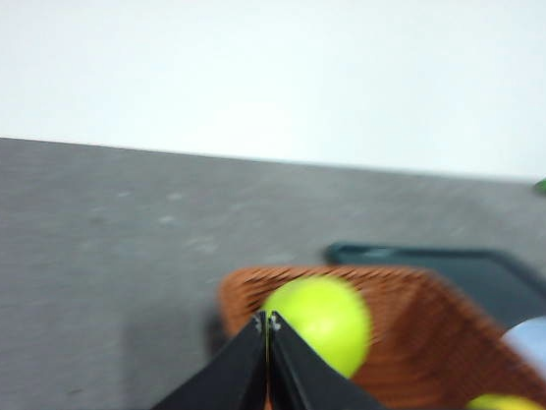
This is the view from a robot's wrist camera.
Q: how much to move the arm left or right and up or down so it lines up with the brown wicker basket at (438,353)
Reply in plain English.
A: 5.2 inches right and 5.3 inches down in the gripper's own frame.
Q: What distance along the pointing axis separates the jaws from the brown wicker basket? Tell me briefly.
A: 7.0 inches in the pointing direction.
